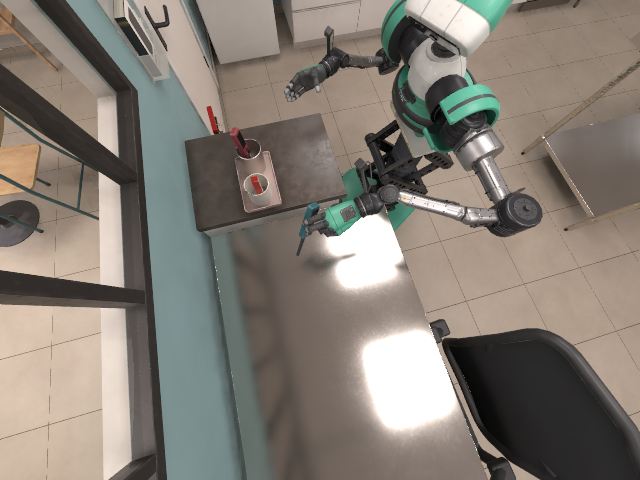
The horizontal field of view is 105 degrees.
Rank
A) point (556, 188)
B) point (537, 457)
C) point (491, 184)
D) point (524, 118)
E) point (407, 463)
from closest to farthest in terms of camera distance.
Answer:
point (491, 184), point (407, 463), point (537, 457), point (556, 188), point (524, 118)

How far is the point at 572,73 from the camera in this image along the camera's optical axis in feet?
7.736

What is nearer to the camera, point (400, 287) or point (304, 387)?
point (304, 387)

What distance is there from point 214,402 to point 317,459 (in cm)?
36.0

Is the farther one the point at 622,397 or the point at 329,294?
the point at 622,397

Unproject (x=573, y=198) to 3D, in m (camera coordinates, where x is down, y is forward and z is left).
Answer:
(-0.331, 1.967, -2.022)

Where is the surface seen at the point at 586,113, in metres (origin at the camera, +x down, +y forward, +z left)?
(-1.139, 2.219, -2.399)

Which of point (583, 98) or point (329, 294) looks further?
point (583, 98)

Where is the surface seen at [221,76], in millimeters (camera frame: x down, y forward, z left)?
(-1508, 2274, 909)

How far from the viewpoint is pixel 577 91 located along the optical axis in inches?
90.28

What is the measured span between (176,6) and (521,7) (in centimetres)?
329.4

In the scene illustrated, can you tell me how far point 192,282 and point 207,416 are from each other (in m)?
0.372

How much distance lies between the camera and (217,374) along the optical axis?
78.5 cm

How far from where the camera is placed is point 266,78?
2.276 m

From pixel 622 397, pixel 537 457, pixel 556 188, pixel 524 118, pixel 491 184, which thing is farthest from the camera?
pixel 524 118

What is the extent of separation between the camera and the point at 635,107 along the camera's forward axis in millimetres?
2249

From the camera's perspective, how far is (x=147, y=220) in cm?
61.8

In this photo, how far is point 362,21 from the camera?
2.256 m

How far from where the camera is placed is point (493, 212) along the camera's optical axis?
24.94 inches

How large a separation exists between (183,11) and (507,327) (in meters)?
3.045

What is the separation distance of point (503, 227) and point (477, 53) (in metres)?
2.743

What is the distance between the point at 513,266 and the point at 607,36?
2.825m

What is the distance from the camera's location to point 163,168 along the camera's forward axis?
2.545 ft
